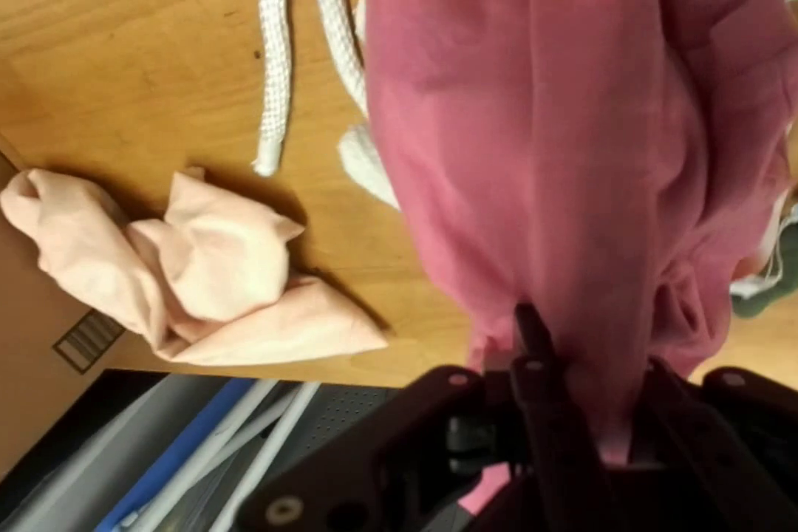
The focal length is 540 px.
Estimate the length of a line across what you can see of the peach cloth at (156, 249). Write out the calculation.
Physical span ~ 29.7 cm
Edges: (21, 172), (342, 354)
Span in pixels = sqrt((342 - 21)**2 + (354 - 172)**2) = 369 px
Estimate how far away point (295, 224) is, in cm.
39.1
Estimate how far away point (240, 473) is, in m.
1.171
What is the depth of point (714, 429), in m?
0.097
